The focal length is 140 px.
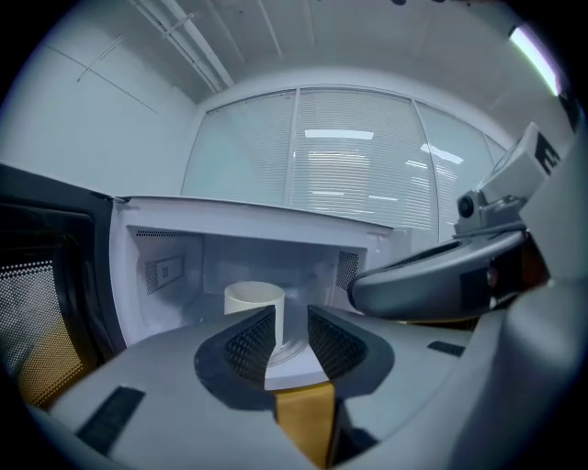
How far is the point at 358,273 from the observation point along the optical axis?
17.2 cm

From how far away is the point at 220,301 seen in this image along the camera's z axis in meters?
0.325

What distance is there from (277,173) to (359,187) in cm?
61.2

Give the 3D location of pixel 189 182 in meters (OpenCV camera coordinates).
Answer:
(-1.084, -0.561, 1.192)

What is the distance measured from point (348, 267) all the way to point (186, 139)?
6.782 feet

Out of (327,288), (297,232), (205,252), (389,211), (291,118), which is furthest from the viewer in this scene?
(291,118)

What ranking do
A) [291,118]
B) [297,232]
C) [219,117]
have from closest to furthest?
[297,232]
[291,118]
[219,117]

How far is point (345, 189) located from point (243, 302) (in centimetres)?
94.6

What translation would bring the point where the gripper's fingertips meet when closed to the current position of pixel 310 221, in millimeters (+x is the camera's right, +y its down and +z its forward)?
(9, -68, 30)

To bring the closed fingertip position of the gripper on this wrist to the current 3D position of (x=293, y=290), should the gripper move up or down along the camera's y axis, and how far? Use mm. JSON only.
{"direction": "down", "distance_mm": 116}

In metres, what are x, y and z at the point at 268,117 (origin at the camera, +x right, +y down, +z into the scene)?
(-0.233, -1.108, 1.045)

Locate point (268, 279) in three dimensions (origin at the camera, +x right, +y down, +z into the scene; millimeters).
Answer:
(-75, 131, 399)

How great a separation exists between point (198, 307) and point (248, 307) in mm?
231

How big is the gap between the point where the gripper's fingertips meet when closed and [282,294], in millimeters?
84

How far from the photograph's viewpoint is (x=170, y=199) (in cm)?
10.7

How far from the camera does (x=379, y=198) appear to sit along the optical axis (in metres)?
0.849

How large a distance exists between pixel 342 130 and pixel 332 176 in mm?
432

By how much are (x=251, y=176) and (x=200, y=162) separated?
70.1cm

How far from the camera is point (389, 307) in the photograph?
6.3 centimetres

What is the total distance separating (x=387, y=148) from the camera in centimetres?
84.0

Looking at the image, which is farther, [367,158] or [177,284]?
[367,158]

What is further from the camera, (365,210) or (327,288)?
(365,210)

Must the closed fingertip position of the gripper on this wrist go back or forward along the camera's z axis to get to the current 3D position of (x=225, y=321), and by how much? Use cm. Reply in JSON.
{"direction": "back", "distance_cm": 3.9}

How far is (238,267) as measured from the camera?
1.249 feet

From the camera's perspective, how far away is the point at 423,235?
15.1cm

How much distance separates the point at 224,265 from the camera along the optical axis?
0.373 m
